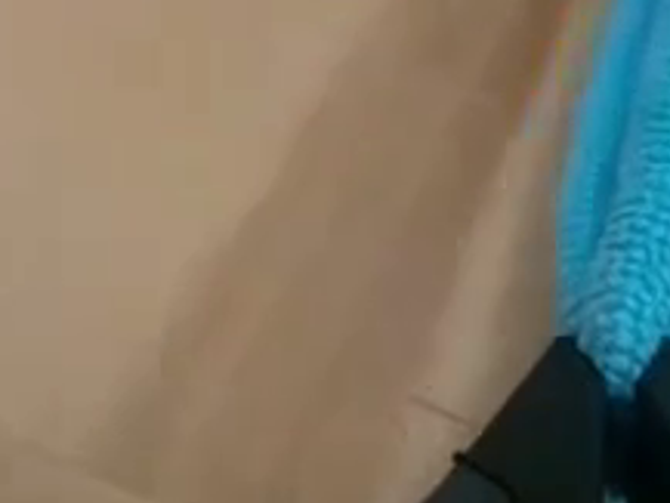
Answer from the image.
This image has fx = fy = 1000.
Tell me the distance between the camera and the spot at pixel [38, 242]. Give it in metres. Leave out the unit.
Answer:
0.115
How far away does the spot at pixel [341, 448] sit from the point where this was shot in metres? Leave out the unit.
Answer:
0.109
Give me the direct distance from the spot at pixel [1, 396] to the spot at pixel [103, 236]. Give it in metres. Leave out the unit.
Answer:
0.020
